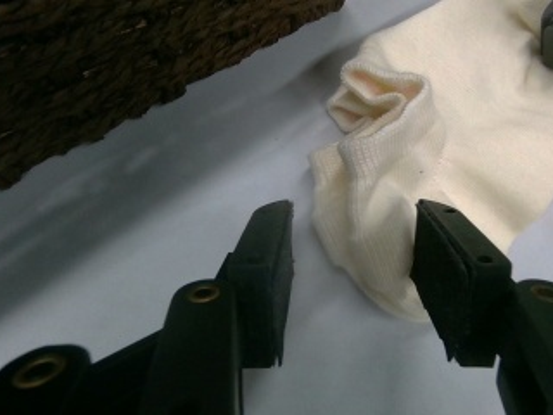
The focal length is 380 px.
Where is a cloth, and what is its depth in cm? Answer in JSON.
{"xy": [469, 125], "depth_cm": 12.7}
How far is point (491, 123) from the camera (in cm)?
12.9
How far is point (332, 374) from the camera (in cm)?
11.1
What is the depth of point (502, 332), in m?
0.07
